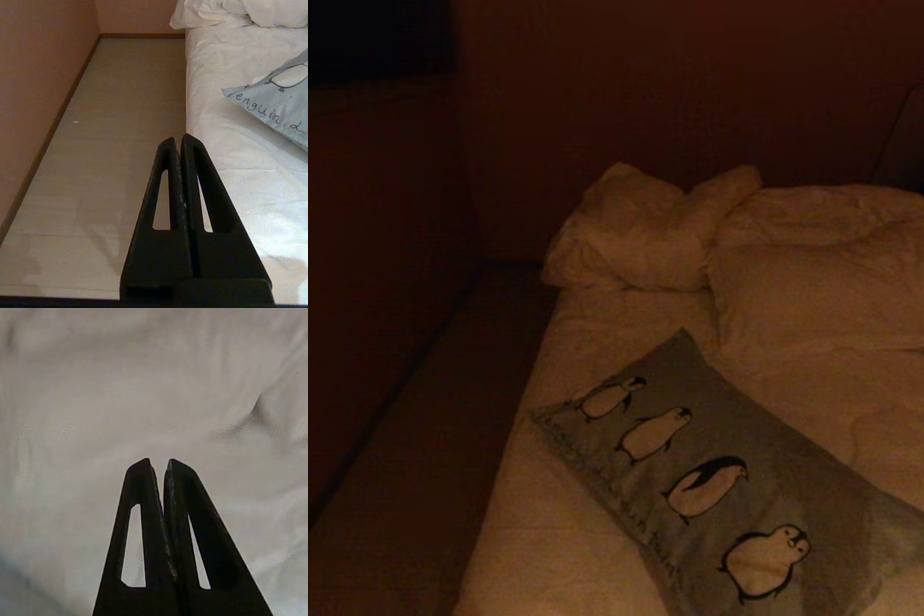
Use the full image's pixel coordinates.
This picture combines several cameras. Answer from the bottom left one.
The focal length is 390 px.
camera range to point 54,467:
87.3 cm
sensor-to-point 290,349 distance:
96.3 cm
point 113,319/point 224,345 farther from lens:
point 113,319
